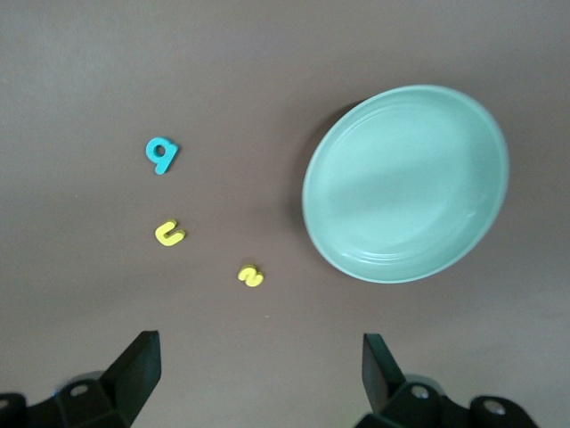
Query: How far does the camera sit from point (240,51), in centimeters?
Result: Around 29.5 cm
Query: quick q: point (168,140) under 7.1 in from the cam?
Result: No
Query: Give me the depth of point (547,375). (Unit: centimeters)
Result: Around 48.0 cm
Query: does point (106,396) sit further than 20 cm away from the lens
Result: No
